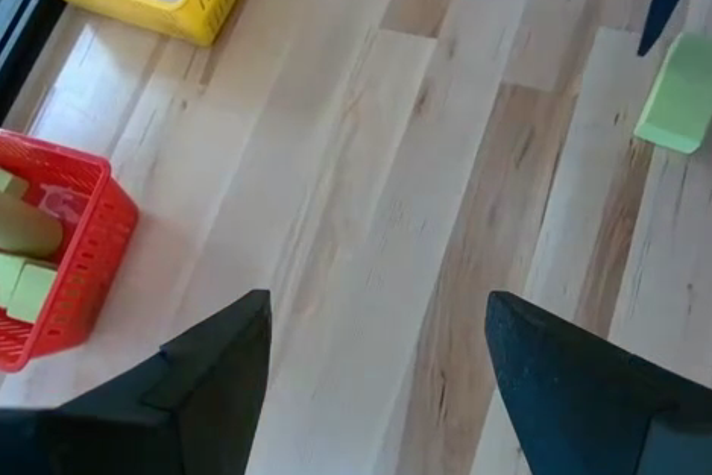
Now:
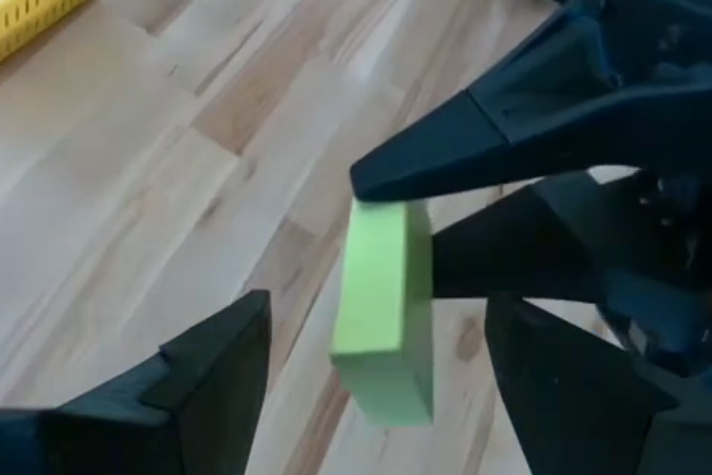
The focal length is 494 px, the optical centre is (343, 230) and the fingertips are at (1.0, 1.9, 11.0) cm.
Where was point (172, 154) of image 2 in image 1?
[370, 59]
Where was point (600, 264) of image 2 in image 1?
out of view
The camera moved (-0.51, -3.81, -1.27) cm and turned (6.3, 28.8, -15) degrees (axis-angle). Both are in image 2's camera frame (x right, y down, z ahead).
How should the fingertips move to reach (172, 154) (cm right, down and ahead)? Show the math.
Same point in image 1: (370, 59)
Lens distortion: small
Without the rotation = (370, 59) rotated by (-6.3, -28.8, 15) degrees = (153, 86)
Parallax in y = 86 - 154 = -68 px
Pixels from centre = 86 - 230 = -144 px
Depth = (focal length · move down - pixels from centre · move ahead) / parallax = (494 · (-3.81) - (-144) · (-1.27)) / (-68) = (-1882.14 - 182.88) / (-68) = -2065.02 / (-68) = 30.4 cm
Right of the camera = (x - centre x) · depth / focal length = (172 - 343) · 30.4 / 494 = -10.5 cm
Down from the camera = (y - centre y) · depth / focal length = (154 - 230) · 30.4 / 494 = -4.7 cm
Offset = (right, down, depth) - fingertips = (-10.5, -4.7, 30.4) - (1.0, 1.9, 11.0) = (-11.5, -6.6, 19.4) cm
If I closed now, would that point be between the fingertips? no
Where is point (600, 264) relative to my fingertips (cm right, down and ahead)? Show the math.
Same point in image 1: out of view, so can't triangulate
Depth ≈ 12.6 cm
Right of the camera = (x - centre x) · depth / focal length = (600 - 343) · 12.6 / 494 = 6.6 cm
Down from the camera = (y - centre y) · depth / focal length = (264 - 230) · 12.6 / 494 = 0.9 cm
Offset = (right, down, depth) - fingertips = (6.6, 0.9, 12.6) - (1.0, 1.9, 11.0) = (5.6, -1.0, 1.6) cm
If I closed now, would that point be between the fingertips? no
